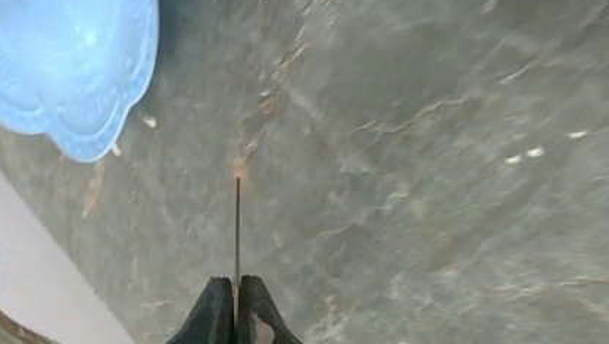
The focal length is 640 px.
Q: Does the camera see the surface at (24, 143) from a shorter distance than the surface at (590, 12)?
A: no
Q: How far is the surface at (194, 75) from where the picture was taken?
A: 26.7 cm
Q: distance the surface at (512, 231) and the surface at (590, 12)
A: 7.5 cm
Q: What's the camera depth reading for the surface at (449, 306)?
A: 24.7 cm
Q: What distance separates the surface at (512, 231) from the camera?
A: 21.0 cm
